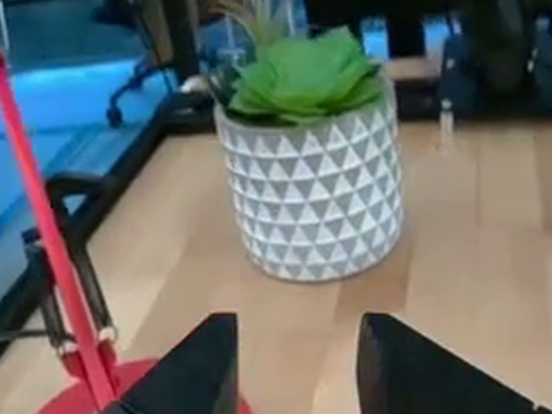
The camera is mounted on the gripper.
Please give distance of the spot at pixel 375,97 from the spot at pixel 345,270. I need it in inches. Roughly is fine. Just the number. 5
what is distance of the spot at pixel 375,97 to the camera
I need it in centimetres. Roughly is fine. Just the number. 48
